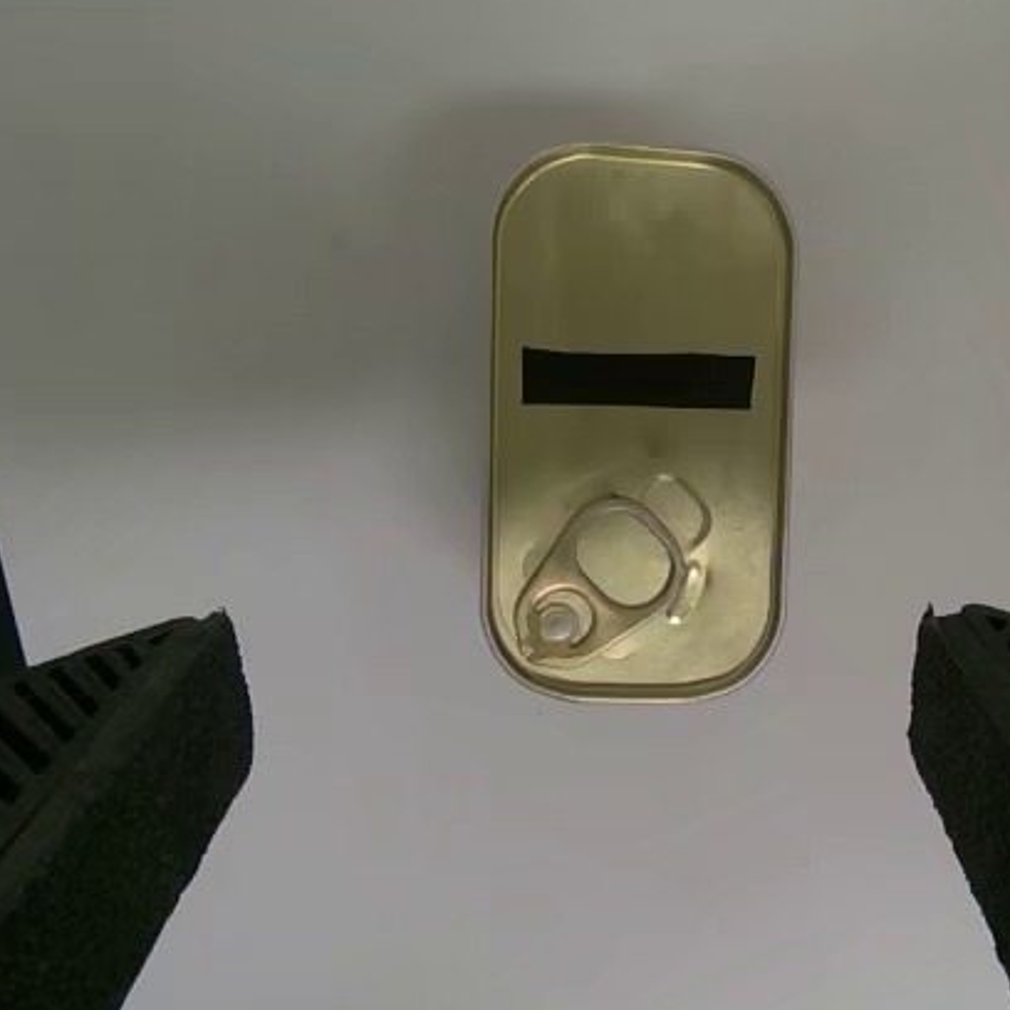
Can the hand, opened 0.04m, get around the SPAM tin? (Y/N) N
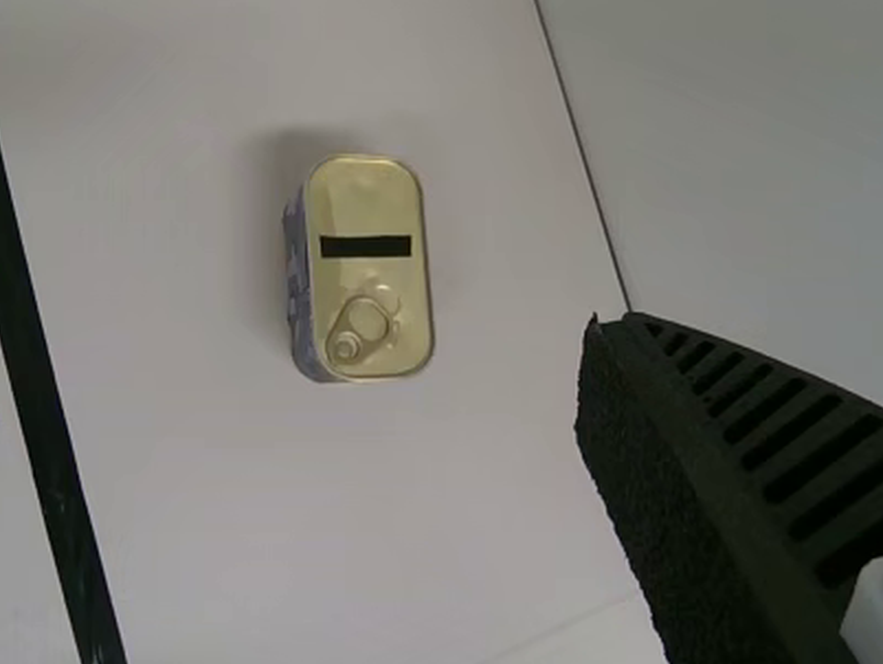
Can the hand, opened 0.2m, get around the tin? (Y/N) Y
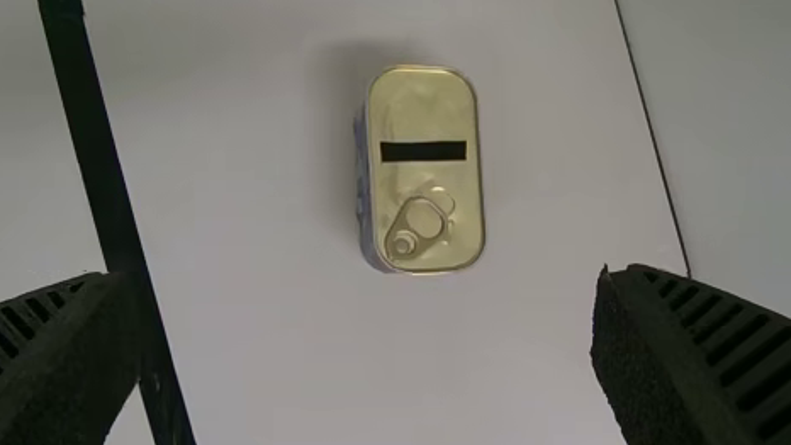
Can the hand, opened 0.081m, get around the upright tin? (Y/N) Y
